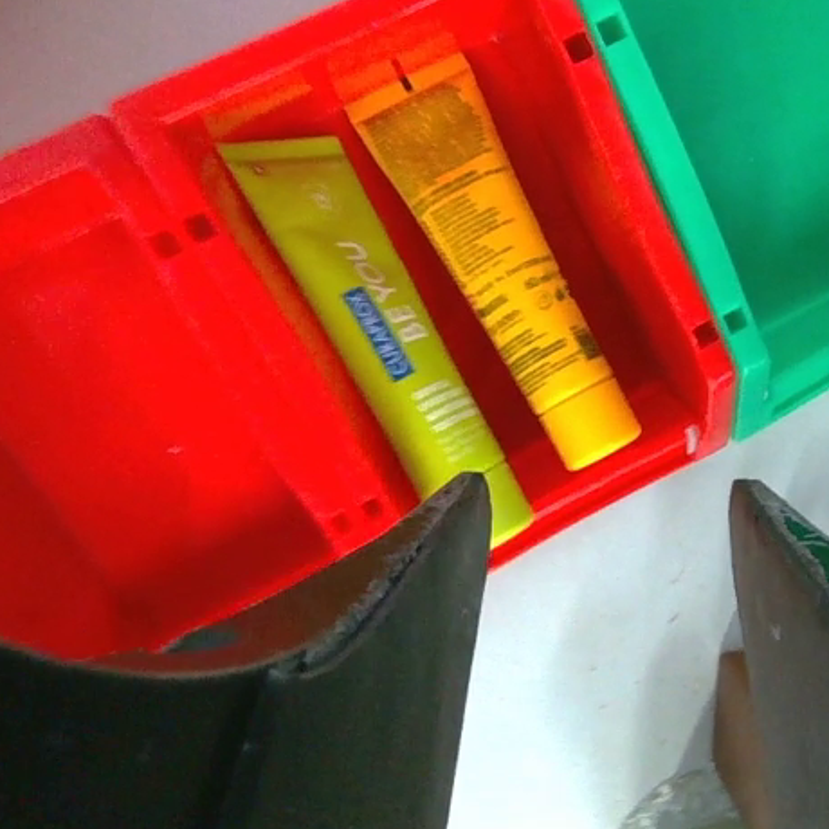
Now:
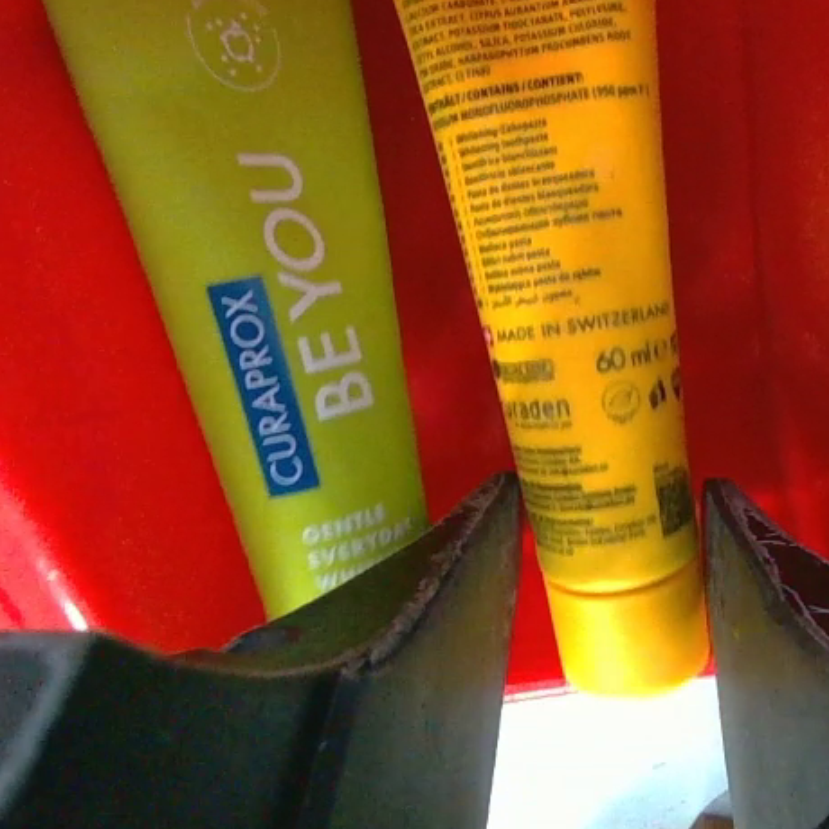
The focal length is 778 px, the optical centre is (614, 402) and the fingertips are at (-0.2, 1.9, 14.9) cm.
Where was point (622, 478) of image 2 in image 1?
[556, 336]
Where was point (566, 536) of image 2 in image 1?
[539, 375]
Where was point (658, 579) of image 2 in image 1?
[593, 383]
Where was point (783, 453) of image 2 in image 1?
[629, 307]
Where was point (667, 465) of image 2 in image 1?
[576, 326]
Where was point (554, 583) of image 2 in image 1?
[539, 406]
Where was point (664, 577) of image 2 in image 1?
[596, 382]
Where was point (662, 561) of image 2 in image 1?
[592, 373]
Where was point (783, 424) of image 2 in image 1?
[622, 293]
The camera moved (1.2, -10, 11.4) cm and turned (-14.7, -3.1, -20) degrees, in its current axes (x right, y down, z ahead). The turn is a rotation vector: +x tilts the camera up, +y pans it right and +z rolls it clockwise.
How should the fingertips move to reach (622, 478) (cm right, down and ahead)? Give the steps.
Same point in image 1: (556, 336)
Lens distortion: small
With the camera's turn undone = (556, 336) rotated by (14.7, 3.1, 20) degrees = (659, 120)
Disparity in y = 120 - 478 = -358 px
Pixels from centre = 120 - 402 = -282 px
Depth = (focal length · move down - pixels from centre · move ahead) / disparity = (778 · (-10) - (-282) · 11.4) / (-358) = (-7780 - (-3214.8)) / (-358) = -4565.2 / (-358) = 12.8 cm
Right of the camera = (x - centre x) · depth / focal length = (622 - 614) · 12.8 / 778 = 0.1 cm
Down from the camera = (y - centre y) · depth / focal length = (478 - 402) · 12.8 / 778 = 1.3 cm
Offset = (right, down, depth) - fingertips = (0.1, 1.3, 12.8) - (-0.2, 1.9, 14.9) = (0.3, -0.6, -2.1) cm
Between the fingers? no
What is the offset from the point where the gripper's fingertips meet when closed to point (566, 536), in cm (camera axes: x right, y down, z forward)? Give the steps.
Same point in image 1: (539, 375)
Lens distortion: small
With the camera's turn undone = (539, 375) rotated by (14.7, 3.1, 20) degrees = (628, 155)
Disparity in y = 155 - 536 = -381 px
Pixels from centre = 155 - 402 = -247 px
Depth = (focal length · move down - pixels from centre · move ahead) / disparity = (778 · (-10) - (-247) · 11.4) / (-381) = (-7780 - (-2815.8)) / (-381) = -4964.2 / (-381) = 13.0 cm
Right of the camera = (x - centre x) · depth / focal length = (566 - 614) · 13.0 / 778 = -0.8 cm
Down from the camera = (y - centre y) · depth / focal length = (536 - 402) · 13.0 / 778 = 2.2 cm
Offset = (right, down, depth) - fingertips = (-0.8, 2.2, 13.0) - (-0.2, 1.9, 14.9) = (-0.6, 0.3, -1.9) cm
Between the fingers? maybe
